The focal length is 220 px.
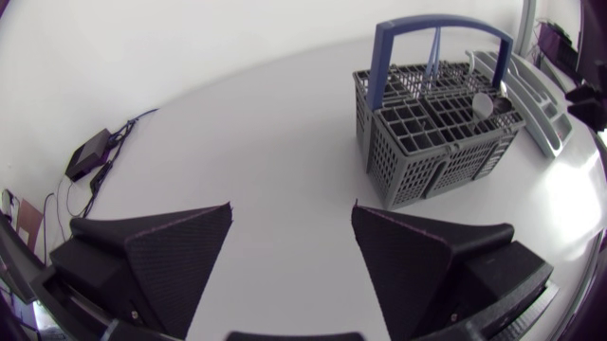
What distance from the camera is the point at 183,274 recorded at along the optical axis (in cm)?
5.8

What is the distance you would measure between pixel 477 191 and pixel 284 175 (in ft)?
1.01

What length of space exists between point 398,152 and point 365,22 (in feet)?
1.86

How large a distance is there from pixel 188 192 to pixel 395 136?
33.1cm

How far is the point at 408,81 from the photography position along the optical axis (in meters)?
0.23

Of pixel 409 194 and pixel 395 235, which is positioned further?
pixel 409 194

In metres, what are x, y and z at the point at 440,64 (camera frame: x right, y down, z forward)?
(0.209, -0.128, 0.236)

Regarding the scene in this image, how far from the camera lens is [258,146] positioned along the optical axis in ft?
1.23

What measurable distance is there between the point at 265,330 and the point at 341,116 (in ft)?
1.17

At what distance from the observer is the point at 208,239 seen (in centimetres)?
7.8

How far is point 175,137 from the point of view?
0.45 meters

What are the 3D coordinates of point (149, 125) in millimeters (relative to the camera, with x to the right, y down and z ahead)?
(-423, -84, 520)

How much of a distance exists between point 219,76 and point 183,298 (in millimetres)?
616

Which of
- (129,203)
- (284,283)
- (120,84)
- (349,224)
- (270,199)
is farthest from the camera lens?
(120,84)

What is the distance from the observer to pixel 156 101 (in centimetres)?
56.0

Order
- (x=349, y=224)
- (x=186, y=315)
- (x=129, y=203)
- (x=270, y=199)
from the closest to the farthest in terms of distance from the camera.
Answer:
(x=186, y=315), (x=349, y=224), (x=270, y=199), (x=129, y=203)

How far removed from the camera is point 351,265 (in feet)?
0.74

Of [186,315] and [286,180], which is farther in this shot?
[286,180]

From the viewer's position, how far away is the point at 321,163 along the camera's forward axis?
12.88 inches

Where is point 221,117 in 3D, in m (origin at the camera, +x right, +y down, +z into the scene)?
(-0.162, -0.081, 0.454)

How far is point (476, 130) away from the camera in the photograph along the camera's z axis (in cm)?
17.4

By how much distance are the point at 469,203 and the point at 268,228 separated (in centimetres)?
29.3

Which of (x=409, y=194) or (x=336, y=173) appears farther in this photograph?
(x=336, y=173)
